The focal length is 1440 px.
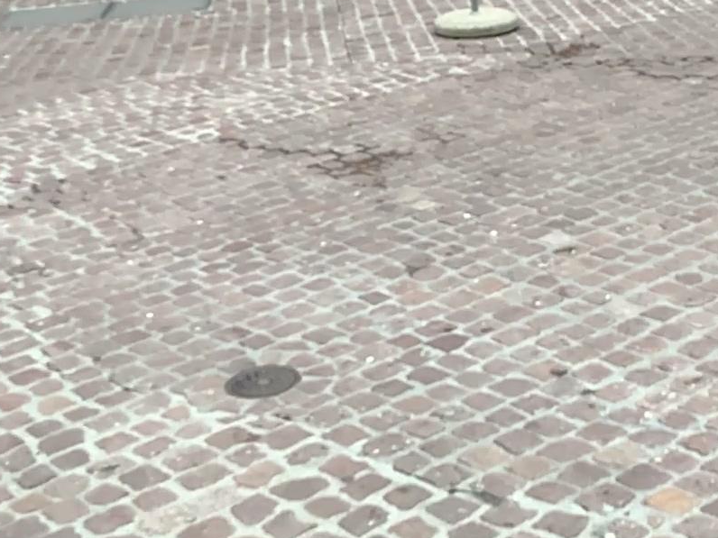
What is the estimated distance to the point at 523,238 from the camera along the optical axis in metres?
4.49

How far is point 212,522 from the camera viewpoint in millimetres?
3088

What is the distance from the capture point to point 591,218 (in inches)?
181

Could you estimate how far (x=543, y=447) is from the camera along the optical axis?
10.5 ft

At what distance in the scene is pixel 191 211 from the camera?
5093 mm

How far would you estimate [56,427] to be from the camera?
360 centimetres

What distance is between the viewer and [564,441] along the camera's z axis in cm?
322

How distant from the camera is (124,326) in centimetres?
417
